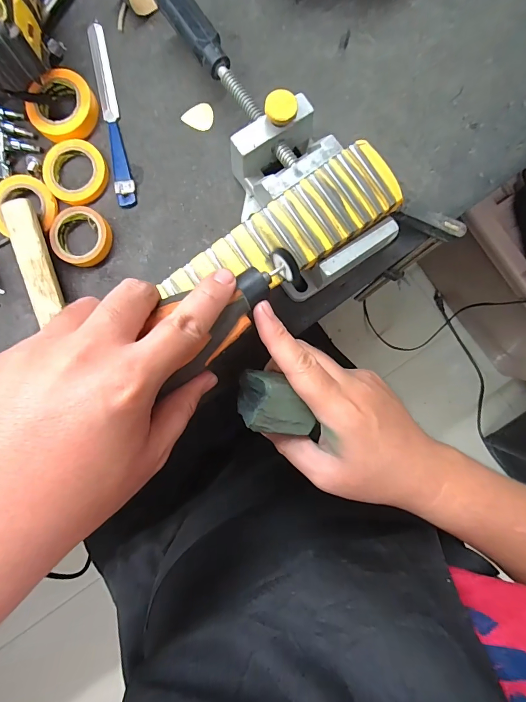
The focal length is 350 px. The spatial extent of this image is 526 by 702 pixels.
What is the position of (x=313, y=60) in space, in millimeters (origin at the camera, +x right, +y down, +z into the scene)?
(47, -267, 319)

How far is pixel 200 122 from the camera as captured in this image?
32.0 centimetres

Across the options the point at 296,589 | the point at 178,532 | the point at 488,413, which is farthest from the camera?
the point at 488,413

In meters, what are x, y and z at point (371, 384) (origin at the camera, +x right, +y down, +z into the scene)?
(0.081, 0.025, 0.258)

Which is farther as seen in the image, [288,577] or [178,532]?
[178,532]

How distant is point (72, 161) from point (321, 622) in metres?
0.424

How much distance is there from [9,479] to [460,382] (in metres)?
1.132

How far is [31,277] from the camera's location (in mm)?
301

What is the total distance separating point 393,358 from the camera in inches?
41.47

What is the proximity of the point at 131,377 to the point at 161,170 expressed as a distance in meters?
0.244

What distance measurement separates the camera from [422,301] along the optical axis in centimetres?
105.0

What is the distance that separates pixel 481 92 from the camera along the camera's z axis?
1.011ft

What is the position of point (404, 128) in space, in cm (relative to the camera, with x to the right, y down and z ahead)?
(12.7, -20.0, 31.0)

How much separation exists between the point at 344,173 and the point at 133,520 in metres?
0.463

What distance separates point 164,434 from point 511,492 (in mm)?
269

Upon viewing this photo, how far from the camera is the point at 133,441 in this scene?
0.167 m

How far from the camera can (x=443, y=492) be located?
0.836 ft

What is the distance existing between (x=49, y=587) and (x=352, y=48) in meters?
1.766

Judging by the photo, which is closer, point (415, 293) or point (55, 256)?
point (55, 256)

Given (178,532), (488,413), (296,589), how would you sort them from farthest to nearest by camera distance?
1. (488,413)
2. (178,532)
3. (296,589)

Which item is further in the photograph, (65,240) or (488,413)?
(488,413)

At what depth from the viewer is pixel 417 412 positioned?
1.042 metres

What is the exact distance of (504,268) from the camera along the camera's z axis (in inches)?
26.80
